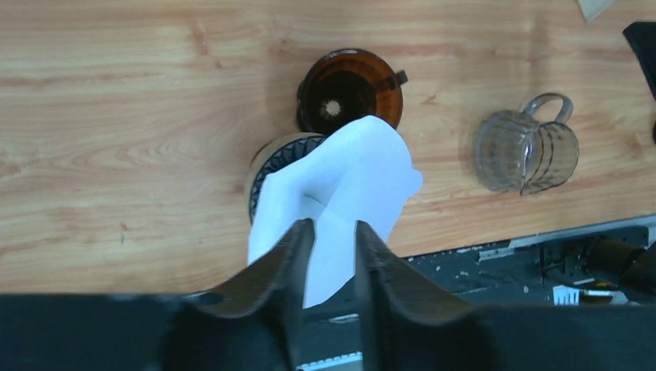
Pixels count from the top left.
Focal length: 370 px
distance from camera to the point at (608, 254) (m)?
approx. 0.509 meters
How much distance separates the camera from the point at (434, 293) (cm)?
approx. 7.7 centimeters
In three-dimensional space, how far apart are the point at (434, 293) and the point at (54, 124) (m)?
approx. 0.439 meters
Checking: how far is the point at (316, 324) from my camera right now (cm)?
approx. 46.8 centimeters
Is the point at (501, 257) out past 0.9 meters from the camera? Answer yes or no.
no
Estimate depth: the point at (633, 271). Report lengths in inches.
approx. 17.9 inches
